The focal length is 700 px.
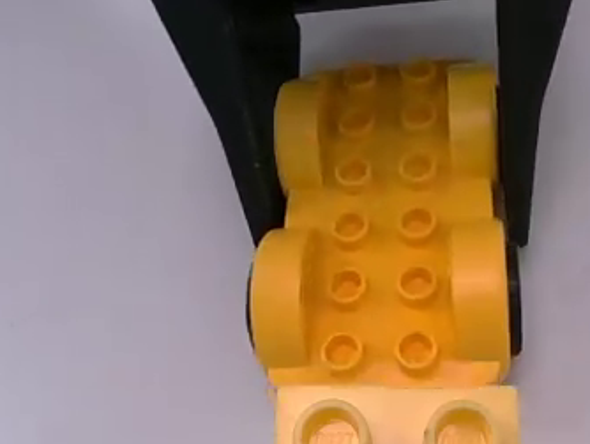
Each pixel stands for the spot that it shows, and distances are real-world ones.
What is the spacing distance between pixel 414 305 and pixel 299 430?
0.065 m

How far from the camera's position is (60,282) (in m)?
0.204

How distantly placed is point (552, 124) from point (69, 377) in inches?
5.92

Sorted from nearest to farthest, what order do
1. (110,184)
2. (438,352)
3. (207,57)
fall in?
(438,352) < (207,57) < (110,184)

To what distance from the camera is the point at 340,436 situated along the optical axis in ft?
0.294

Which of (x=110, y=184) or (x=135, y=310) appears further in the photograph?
(x=110, y=184)

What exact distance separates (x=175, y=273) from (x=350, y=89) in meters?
0.069

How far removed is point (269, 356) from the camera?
149 millimetres

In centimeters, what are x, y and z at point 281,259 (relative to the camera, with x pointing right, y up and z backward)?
(-0.3, -0.8, -15.1)

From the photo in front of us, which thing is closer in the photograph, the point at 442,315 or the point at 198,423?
the point at 442,315

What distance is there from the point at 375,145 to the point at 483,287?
0.173 ft

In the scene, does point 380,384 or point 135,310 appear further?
point 135,310

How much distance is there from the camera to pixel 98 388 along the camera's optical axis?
0.596 feet

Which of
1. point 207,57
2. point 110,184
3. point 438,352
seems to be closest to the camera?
point 438,352

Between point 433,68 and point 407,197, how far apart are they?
3.7cm

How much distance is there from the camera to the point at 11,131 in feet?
0.797

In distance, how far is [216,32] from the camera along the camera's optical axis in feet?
0.525

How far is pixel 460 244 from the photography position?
0.465ft

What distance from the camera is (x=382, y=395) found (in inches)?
3.57

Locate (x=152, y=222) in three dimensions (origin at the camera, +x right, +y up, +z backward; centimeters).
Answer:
(-4.1, 0.0, -20.9)

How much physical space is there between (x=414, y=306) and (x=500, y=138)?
4.6cm

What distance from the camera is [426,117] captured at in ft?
0.563

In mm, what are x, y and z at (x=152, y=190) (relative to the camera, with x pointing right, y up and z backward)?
(-42, 9, -216)
